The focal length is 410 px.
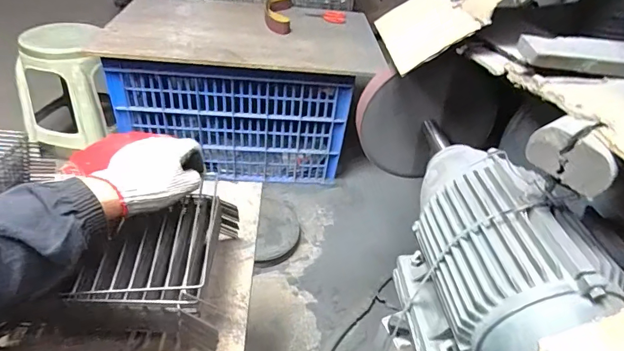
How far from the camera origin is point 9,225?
385 millimetres

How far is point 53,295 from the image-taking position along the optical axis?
1.466 ft

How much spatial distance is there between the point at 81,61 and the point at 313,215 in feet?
3.200

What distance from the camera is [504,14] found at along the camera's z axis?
100.4 cm

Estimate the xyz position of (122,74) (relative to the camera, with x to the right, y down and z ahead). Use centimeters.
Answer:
(-62.2, -33.2, 136.0)

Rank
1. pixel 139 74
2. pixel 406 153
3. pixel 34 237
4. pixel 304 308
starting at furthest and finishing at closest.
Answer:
pixel 139 74
pixel 304 308
pixel 406 153
pixel 34 237

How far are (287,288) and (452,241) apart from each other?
791 millimetres

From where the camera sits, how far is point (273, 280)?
49.77 inches

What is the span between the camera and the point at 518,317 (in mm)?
444

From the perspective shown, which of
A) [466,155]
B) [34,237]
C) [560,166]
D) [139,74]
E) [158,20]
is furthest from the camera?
[158,20]

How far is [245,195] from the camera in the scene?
0.778 meters

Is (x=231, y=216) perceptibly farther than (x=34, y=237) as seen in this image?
Yes

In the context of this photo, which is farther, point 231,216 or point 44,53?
point 44,53

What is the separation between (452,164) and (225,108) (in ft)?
3.296

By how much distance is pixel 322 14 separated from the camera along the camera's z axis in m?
1.859

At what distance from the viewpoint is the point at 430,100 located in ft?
2.821

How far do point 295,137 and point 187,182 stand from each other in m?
1.053

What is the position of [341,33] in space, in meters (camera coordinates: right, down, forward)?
(0.121, -0.574, 1.671)

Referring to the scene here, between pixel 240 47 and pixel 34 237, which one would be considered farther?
pixel 240 47

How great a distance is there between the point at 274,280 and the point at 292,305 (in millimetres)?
99

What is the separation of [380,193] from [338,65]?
1.666 feet

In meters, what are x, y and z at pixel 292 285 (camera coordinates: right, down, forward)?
(-0.060, 0.334, 1.258)

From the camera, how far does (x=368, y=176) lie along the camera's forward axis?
164.6 cm
